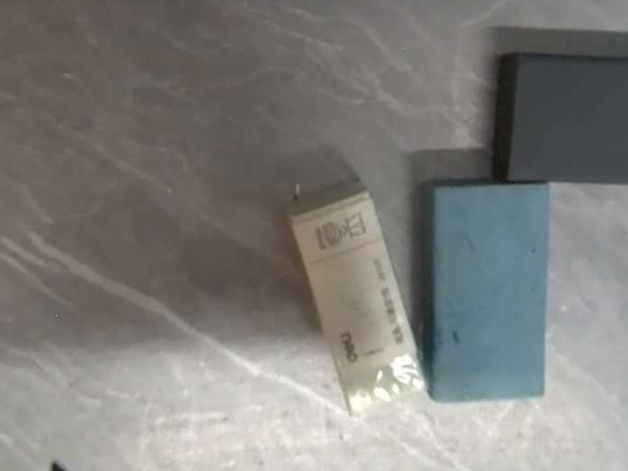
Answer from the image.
In the horizontal range covered by the dark grey eraser near (598, 119) and the blue eraser near (483, 218), is the blue eraser near (483, 218) at the left or right end?
left
Which way, right or left, should you tell someone standing behind the camera and facing the same way to turn so the dark grey eraser near (598, 119) is straight ahead?
right
If a waterline drawn on the image rose steadily from its bottom edge, which of the dark grey eraser near (598, 119) or the pale eraser near (338, 230) would it reach last?
the dark grey eraser
To widen the gap between the pale eraser near (338, 230) and the blue eraser near (483, 218) by moving only the pale eraser near (338, 230), should it be shoved left or right in the image?
left
If this photo were turned upside down, which would then appear higher in it: the blue eraser near (483, 218) or the dark grey eraser near (598, 119)?
the blue eraser
